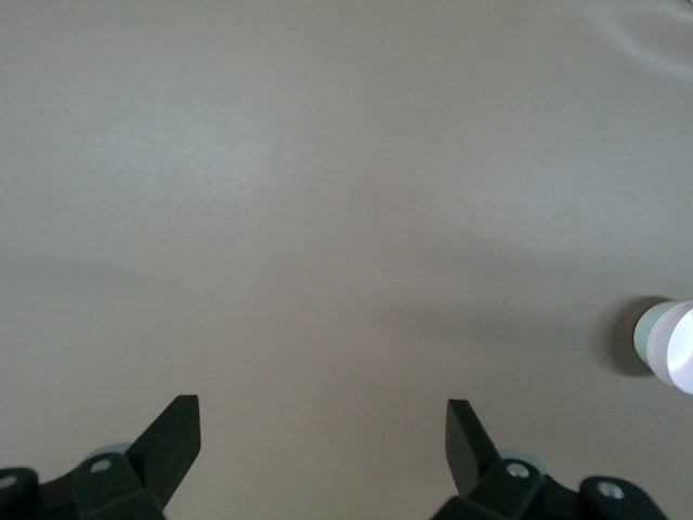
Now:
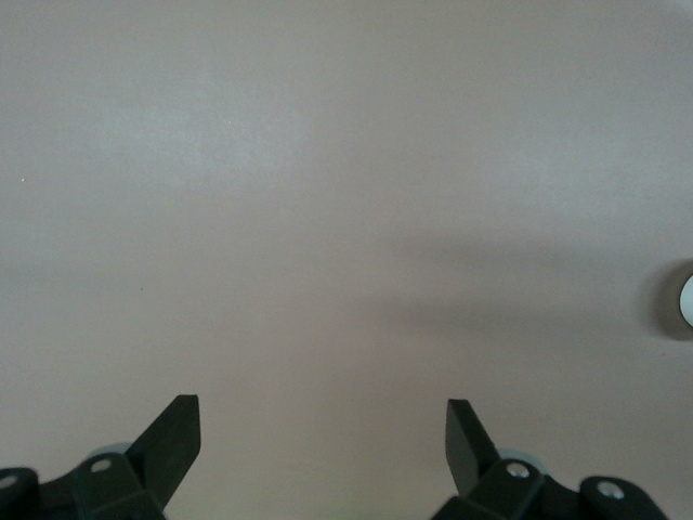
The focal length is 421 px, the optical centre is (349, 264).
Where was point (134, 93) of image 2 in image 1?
[92, 121]
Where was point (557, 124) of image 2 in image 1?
[510, 159]
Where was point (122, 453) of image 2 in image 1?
on the gripper
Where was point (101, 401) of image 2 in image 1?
[51, 426]
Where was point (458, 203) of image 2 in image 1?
[412, 235]
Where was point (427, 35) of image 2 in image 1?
[382, 70]
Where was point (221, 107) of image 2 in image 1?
[178, 136]
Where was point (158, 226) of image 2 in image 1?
[113, 252]
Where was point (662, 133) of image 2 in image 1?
[613, 171]
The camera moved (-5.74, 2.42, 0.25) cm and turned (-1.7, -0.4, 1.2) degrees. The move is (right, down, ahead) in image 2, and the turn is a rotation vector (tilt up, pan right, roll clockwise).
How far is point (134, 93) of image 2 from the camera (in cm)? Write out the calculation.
Same point in image 1: (92, 121)
Lens distortion: small
Without the rotation = (92, 121) rotated by (1.7, 0.4, -1.2) degrees = (90, 113)
Parallax in x = 90 - 134 = -44 px
Pixels from centre = 90 - 349 = -259 px
Depth = (focal length · move right - pixels from centre · move ahead) / parallax = (421 · (-5.74) - (-259) · 0.25) / (-44) = (-2416.54 - (-64.75)) / (-44) = -2351.79 / (-44) = 53.4 cm
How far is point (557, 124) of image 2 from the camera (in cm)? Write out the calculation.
Same point in image 1: (510, 159)
Lens distortion: small
Without the rotation = (510, 159) rotated by (1.7, 0.4, -1.2) degrees = (512, 142)
Parallax in x = 512 - 557 = -45 px
Pixels from centre = 512 - 349 = 163 px
Depth = (focal length · move right - pixels from centre · move ahead) / parallax = (421 · (-5.74) - 163 · 0.25) / (-45) = (-2416.54 - 40.75) / (-45) = -2457.29 / (-45) = 54.6 cm
